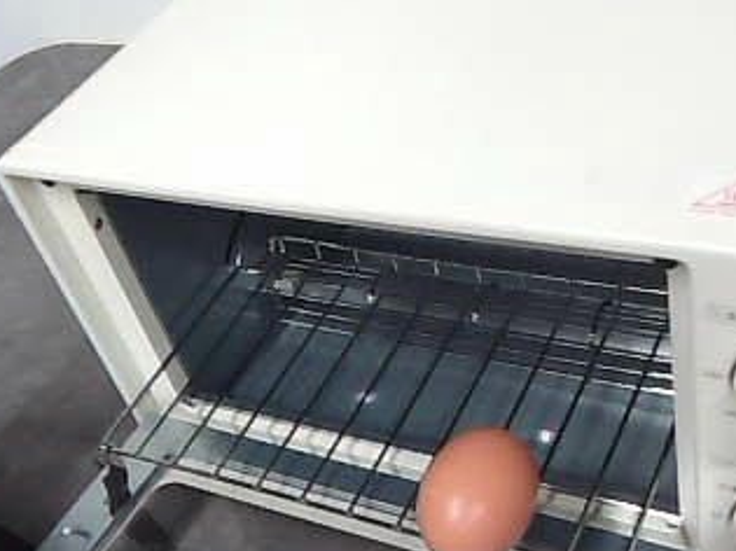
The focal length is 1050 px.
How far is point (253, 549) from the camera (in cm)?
53.6
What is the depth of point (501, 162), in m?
0.363
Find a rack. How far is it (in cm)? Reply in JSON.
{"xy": [311, 384], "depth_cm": 57.7}
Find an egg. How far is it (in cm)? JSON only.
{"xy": [477, 489], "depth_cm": 42.0}
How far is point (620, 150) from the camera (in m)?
0.351
